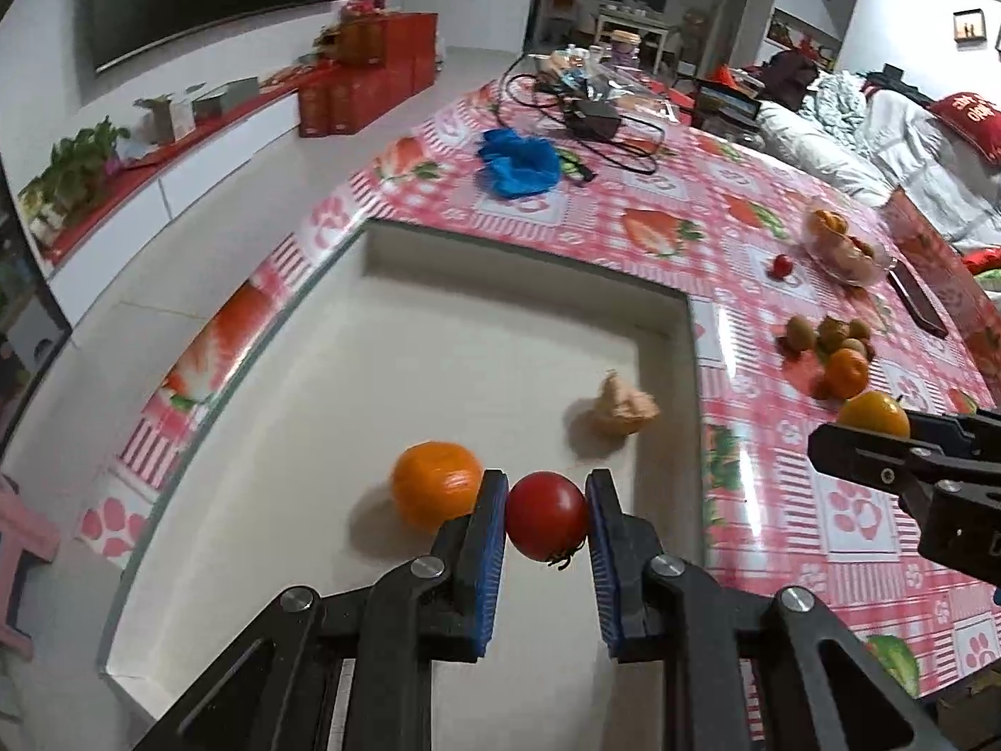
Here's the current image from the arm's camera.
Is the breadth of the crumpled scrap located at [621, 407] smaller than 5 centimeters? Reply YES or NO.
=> YES.
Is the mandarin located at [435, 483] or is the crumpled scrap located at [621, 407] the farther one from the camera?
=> crumpled scrap
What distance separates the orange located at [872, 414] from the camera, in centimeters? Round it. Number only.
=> 13
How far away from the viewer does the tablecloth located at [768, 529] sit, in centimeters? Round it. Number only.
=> 19
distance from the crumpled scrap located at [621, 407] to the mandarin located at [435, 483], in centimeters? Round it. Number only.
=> 9
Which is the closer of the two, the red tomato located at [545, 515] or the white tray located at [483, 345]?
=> red tomato
